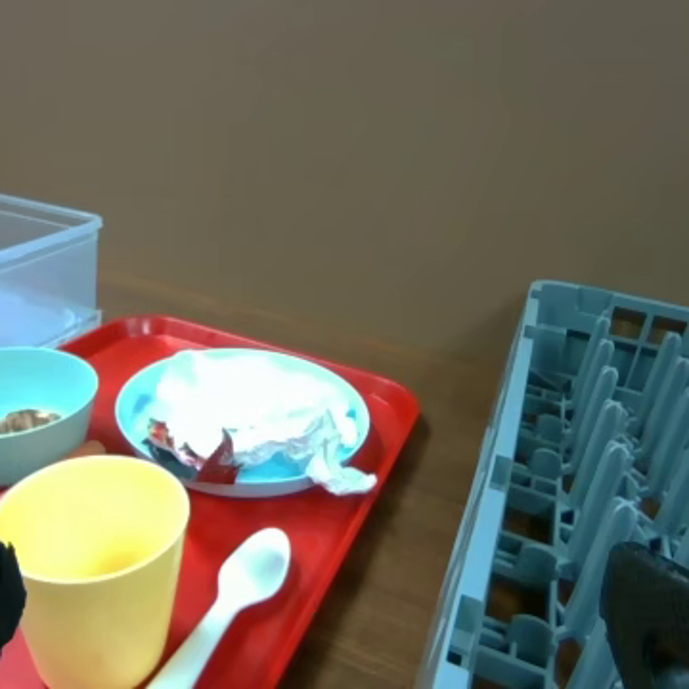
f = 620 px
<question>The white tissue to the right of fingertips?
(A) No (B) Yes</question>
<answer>(A)</answer>
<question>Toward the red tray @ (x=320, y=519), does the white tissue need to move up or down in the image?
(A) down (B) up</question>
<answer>(A)</answer>
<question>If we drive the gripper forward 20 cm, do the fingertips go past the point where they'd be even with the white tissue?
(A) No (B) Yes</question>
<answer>(A)</answer>
